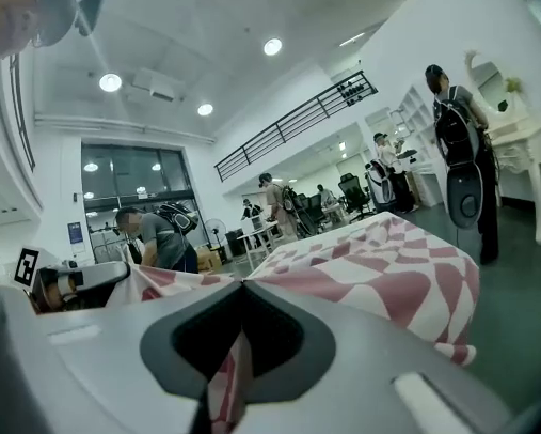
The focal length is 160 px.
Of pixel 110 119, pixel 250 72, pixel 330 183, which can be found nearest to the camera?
pixel 110 119

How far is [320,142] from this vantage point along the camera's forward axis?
4.457 meters

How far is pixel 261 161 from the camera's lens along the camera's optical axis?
525.4 centimetres

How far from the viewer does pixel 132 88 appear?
2.656 m

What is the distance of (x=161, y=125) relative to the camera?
4295 millimetres

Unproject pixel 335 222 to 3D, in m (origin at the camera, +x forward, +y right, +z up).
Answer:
(4.816, 1.954, -0.188)

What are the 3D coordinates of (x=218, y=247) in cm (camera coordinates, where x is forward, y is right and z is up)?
(491.2, -163.1, -98.1)

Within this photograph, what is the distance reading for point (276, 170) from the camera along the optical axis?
576.6cm

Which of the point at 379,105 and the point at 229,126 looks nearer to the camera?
the point at 379,105

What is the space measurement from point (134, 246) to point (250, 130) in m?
5.119

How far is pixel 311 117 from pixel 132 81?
200.89 inches

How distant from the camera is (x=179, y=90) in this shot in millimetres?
3643

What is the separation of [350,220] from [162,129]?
6206 millimetres

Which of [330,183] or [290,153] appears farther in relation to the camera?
[330,183]

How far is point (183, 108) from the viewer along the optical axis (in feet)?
14.908

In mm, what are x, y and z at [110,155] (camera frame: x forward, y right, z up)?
(3159, -4623, 1755)

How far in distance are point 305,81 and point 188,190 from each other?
5.404 meters

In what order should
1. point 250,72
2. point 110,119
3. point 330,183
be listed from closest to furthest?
point 110,119 < point 250,72 < point 330,183

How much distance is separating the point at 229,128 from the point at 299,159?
2.968 meters

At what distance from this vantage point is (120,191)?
3317 mm

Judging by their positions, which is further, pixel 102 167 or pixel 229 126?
pixel 229 126

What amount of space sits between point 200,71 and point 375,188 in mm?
5931

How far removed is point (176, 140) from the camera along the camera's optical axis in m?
4.901
